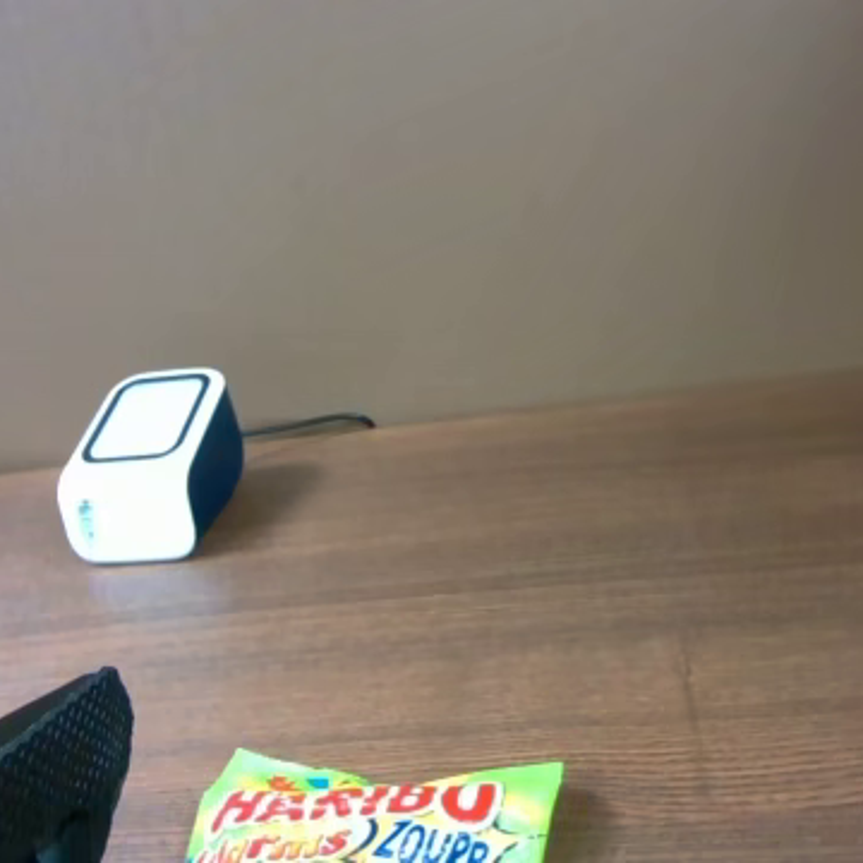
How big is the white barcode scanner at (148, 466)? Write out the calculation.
True size ≈ 10.9 cm
Edge pixels: (68, 466), (240, 466)
Size in the image = 240 − 68 = 172 px
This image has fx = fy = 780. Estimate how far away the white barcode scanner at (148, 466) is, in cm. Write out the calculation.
Distance = focal length × true size ÷ size in the image = 780 × 10.9 ÷ 172 = 49.4 cm
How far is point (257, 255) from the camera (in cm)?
59.0
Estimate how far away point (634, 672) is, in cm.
35.4
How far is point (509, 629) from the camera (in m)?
0.391
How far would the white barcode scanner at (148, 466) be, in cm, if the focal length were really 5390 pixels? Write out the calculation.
Distance = focal length × true size ÷ size in the image = 5390 × 10.9 ÷ 172 = 341.6 cm
